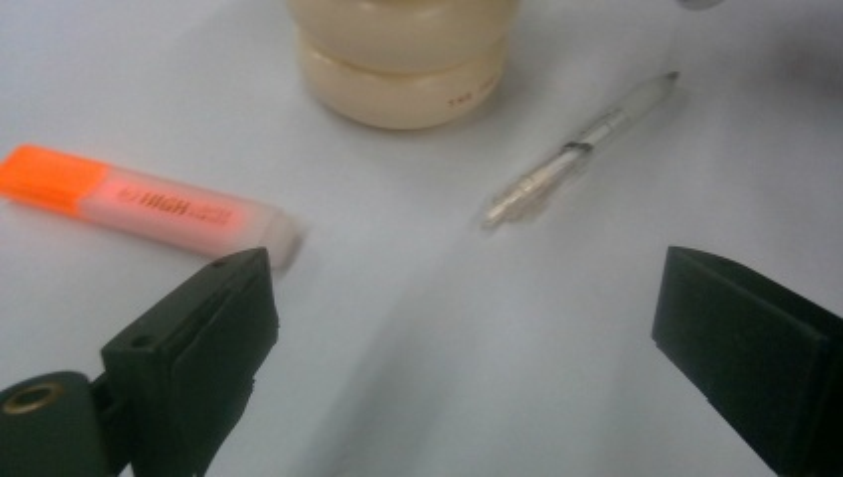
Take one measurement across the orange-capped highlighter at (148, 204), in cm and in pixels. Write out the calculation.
Physical size ≈ 2.3 cm
Edges: (141, 233), (155, 177)
Apparent size = √((155 - 141)² + (233 - 177)²) = 58 px
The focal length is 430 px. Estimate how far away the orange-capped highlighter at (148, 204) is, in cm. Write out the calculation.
Depth = focal length × physical size / apparent size = 430 × 2.3 / 58 = 17.1 cm
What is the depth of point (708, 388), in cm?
7.7
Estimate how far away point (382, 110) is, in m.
0.19
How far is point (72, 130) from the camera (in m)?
0.20
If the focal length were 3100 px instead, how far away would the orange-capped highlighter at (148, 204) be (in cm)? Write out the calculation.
Depth = focal length × physical size / apparent size = 3100 × 2.3 / 58 = 122.9 cm
